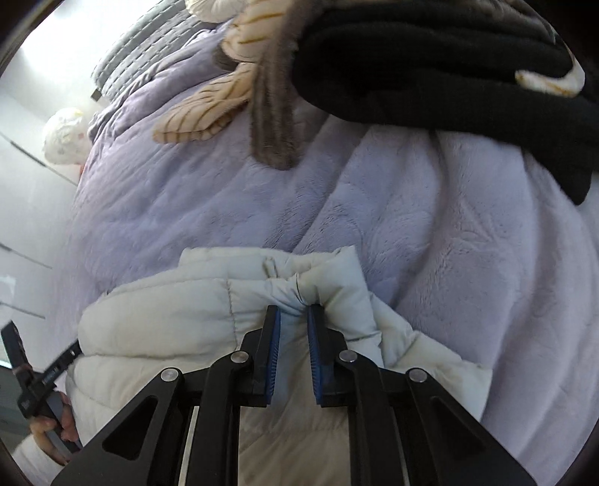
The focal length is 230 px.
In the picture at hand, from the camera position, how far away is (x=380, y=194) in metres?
0.127

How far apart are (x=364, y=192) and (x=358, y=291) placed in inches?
2.55

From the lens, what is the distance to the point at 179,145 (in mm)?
277

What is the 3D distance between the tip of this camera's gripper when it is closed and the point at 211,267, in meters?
0.059

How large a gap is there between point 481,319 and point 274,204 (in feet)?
0.493

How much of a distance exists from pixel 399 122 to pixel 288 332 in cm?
14.4

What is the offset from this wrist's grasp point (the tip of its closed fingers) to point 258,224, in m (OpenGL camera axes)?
(-0.029, 0.060, -0.037)

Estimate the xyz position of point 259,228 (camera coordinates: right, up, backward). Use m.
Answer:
(-0.026, 0.019, -0.164)

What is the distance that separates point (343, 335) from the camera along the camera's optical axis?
0.095 meters

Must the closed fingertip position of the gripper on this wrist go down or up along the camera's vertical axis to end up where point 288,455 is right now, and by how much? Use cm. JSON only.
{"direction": "down", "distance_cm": 5.6}

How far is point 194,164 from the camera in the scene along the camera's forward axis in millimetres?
253

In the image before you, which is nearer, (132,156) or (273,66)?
(273,66)

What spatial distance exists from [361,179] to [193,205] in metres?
0.170

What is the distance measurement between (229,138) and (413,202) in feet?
0.691

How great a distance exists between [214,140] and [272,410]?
11.18 inches

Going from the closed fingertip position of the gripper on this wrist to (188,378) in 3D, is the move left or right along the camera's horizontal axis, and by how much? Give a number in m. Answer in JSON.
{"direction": "left", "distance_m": 0.038}

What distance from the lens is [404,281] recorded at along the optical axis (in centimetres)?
10.6

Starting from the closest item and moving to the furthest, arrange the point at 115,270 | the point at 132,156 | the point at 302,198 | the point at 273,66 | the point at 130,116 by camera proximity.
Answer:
the point at 273,66 → the point at 302,198 → the point at 115,270 → the point at 132,156 → the point at 130,116

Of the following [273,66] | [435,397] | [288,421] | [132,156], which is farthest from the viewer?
[132,156]

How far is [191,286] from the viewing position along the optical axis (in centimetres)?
12.4

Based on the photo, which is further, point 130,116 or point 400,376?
point 130,116

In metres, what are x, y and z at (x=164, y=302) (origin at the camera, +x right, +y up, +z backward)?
(-0.079, -0.028, -0.122)

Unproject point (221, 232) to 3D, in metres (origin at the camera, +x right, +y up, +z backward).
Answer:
(-0.060, 0.019, -0.178)

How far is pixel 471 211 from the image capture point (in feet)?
0.303

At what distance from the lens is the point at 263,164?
18.6 centimetres

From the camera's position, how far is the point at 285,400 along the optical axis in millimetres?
92
